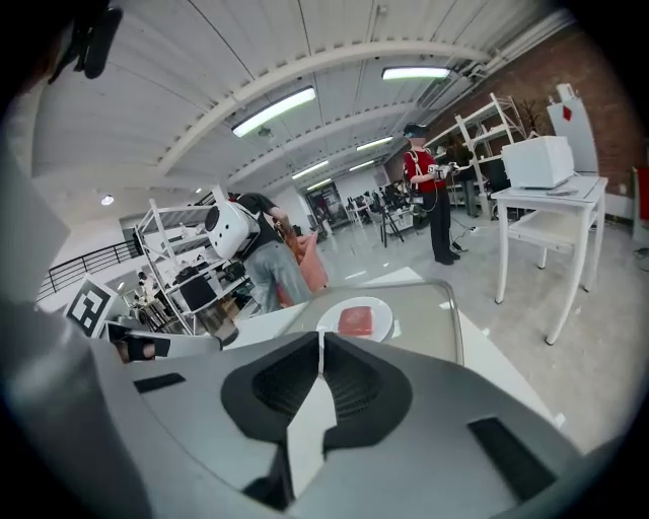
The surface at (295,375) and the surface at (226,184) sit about 4.46 meters from each other.
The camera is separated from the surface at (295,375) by 0.08 meters.
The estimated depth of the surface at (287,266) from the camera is 1.11 meters.
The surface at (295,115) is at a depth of 2.17 meters.
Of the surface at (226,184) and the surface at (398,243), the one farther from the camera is the surface at (226,184).
